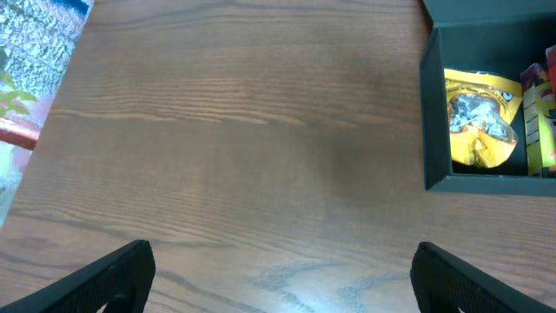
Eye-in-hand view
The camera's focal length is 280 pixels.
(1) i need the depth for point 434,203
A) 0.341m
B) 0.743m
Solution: A)
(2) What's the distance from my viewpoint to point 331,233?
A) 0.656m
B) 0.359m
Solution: B)
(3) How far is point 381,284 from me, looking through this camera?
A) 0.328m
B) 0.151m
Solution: A)
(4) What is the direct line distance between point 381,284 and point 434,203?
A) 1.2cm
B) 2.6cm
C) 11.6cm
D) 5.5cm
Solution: C)
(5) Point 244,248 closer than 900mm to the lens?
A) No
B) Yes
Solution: B)
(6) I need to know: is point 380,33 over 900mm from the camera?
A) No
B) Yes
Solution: A)
